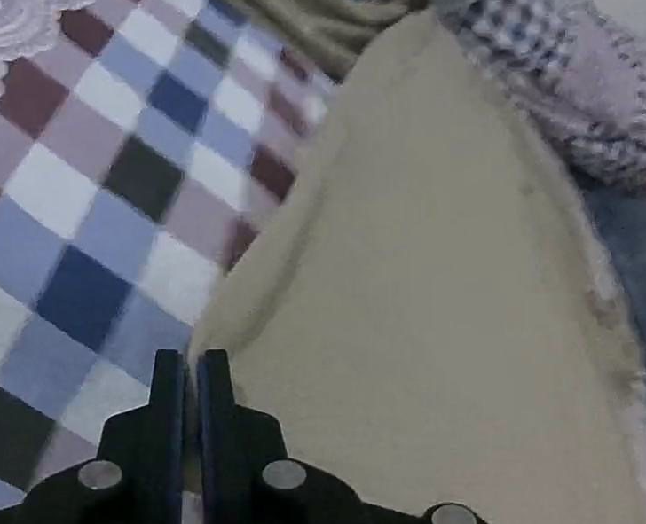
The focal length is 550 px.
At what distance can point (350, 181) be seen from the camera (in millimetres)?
287

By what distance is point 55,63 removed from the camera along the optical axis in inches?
6.64

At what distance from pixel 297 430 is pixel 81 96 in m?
0.142

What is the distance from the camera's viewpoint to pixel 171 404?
103mm

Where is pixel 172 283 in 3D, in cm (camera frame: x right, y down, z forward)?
(-4.9, 0.7, 17.5)

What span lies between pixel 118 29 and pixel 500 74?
0.951m

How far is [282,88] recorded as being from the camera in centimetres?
27.9

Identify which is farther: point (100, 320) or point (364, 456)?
point (364, 456)

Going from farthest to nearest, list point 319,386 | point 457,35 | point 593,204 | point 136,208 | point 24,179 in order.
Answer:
point 593,204, point 457,35, point 319,386, point 136,208, point 24,179

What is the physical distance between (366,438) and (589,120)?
3.598 feet

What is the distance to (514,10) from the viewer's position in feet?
3.016

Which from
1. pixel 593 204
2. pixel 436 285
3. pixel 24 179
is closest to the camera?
pixel 24 179

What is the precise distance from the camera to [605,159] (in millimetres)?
1146

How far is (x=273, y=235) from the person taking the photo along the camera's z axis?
21.9cm

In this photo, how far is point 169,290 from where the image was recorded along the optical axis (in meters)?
0.173

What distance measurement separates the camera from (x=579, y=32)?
0.981 m

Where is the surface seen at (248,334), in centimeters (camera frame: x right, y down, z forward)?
(-2.6, 2.6, 19.0)

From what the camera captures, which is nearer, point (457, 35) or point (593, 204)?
point (457, 35)

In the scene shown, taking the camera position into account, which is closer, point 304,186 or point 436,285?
point 304,186

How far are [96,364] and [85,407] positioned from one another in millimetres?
13

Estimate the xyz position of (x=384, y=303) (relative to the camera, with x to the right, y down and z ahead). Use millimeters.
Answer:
(30, 20, 264)

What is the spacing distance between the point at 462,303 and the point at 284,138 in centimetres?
15.5

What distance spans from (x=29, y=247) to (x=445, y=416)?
0.211m
